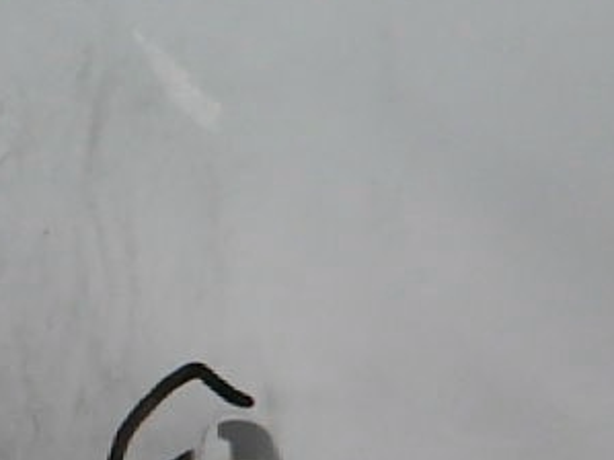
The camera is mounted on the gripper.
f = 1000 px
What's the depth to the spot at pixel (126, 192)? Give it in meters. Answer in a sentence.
The camera depth at the spot at pixel (126, 192) is 0.213 m.

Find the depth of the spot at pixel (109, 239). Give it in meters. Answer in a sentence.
In this image, the depth of the spot at pixel (109, 239) is roughly 0.212 m.

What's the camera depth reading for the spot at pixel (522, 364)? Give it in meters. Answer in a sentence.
The spot at pixel (522, 364) is at a depth of 0.179 m.

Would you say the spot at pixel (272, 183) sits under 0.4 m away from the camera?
yep

